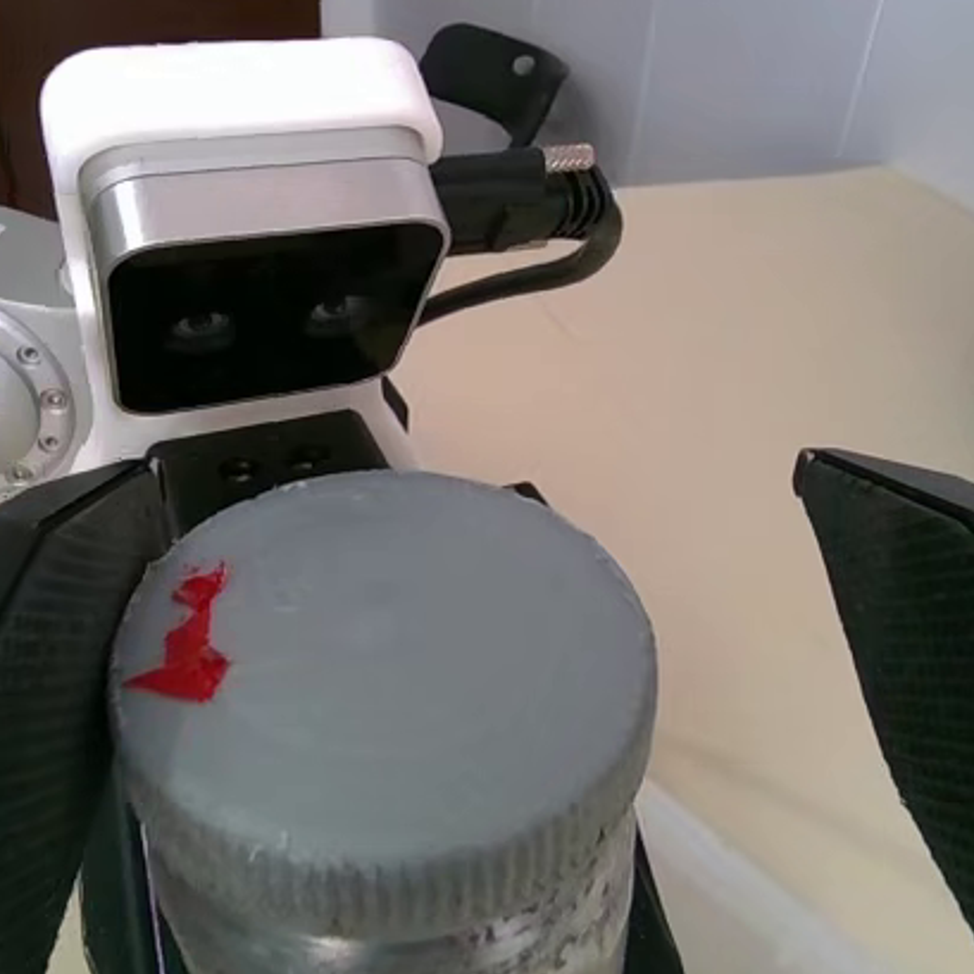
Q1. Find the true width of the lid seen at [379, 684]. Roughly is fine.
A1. about 4 cm

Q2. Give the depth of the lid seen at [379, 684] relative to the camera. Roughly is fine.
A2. about 8 cm

